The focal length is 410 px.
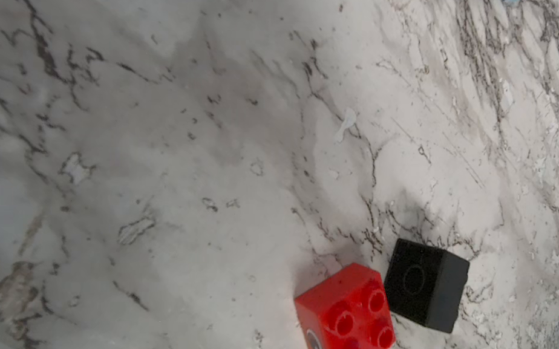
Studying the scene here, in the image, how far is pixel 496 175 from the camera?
22.8 cm

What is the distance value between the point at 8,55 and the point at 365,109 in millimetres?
122

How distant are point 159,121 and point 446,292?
12.9 cm

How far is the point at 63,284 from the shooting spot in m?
0.141

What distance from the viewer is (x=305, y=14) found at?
169 millimetres

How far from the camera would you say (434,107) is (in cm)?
20.3

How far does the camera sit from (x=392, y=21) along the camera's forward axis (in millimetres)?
188

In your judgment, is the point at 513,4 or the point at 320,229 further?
the point at 513,4

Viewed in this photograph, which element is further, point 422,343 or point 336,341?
point 422,343

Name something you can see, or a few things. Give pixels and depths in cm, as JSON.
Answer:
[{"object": "red brick", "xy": [345, 323], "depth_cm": 15.8}, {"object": "black brick", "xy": [425, 283], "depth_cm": 17.2}]

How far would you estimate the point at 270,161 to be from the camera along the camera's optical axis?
166mm

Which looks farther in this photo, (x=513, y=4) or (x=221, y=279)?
(x=513, y=4)

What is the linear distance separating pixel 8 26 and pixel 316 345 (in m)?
0.137

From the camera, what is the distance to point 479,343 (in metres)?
0.226

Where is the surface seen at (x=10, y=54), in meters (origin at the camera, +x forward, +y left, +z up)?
(0.133, 0.070, 0.031)

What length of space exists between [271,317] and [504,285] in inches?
6.29

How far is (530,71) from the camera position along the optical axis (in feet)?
0.785

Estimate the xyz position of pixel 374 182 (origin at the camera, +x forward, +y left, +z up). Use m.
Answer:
(0.188, -0.045, -0.004)
